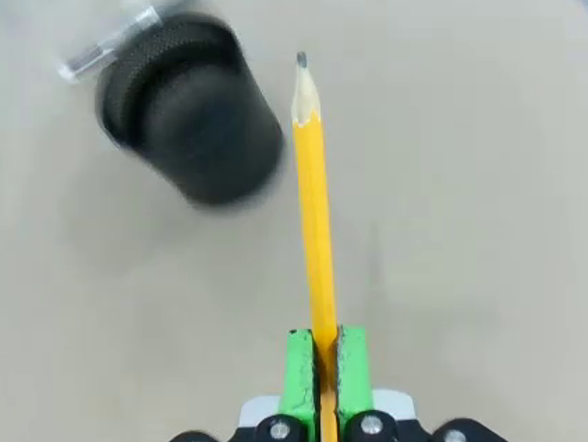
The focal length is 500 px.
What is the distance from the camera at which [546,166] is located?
30.4cm

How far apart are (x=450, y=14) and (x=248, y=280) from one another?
0.238m

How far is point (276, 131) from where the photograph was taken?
32.1 cm

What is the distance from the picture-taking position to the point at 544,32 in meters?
0.323

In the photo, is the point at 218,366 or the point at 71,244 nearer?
the point at 218,366

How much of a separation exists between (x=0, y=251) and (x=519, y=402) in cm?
39.3

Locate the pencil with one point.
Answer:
(311, 198)

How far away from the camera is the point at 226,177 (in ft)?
0.960

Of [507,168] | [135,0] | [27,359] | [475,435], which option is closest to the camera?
[475,435]

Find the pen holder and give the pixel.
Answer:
(194,109)

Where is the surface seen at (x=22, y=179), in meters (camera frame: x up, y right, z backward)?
(0.036, -0.220, -0.368)

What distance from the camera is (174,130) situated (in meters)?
0.300

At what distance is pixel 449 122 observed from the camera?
1.052 ft

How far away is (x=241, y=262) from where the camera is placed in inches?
12.71

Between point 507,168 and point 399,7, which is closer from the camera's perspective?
point 507,168

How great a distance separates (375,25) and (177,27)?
15.4 centimetres

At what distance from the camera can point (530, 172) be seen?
12.00 inches

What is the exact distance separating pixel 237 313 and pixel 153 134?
122 millimetres

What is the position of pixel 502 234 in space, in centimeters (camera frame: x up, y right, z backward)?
(-0.8, 13.1, -29.9)
